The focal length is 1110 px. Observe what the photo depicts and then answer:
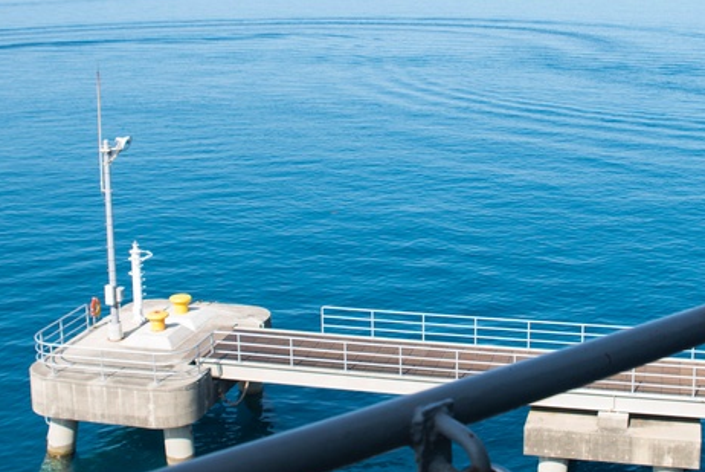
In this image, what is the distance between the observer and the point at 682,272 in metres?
33.8

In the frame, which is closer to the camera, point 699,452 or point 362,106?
point 699,452

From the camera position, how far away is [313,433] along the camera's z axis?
1156 millimetres

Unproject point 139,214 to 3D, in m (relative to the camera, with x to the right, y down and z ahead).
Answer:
(-7.81, -0.83, 42.44)

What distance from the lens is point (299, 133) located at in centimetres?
5598

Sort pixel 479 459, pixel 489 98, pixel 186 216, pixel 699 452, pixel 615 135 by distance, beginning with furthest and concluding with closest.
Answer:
pixel 489 98 > pixel 615 135 > pixel 186 216 > pixel 699 452 > pixel 479 459

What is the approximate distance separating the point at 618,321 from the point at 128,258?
52.3 feet

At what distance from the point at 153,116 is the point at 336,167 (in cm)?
1489

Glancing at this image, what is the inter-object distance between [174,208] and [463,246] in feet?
39.4

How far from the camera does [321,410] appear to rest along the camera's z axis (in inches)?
1095

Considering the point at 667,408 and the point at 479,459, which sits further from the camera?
the point at 667,408

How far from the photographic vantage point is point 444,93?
65.7 metres

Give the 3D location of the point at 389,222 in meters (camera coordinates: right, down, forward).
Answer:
(1.40, -0.51, 41.18)

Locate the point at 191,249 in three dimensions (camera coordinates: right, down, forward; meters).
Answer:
(-5.29, 0.43, 38.01)

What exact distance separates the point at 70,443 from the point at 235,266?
11.0m

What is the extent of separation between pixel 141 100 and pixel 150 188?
1991 centimetres

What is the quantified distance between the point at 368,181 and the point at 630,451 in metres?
25.3

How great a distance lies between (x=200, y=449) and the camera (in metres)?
27.8

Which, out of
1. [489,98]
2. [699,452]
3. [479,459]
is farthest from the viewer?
[489,98]

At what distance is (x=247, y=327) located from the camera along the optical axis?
28.3 metres

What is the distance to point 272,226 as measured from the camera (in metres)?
40.7

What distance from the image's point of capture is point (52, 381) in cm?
2582

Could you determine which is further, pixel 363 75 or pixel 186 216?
pixel 363 75
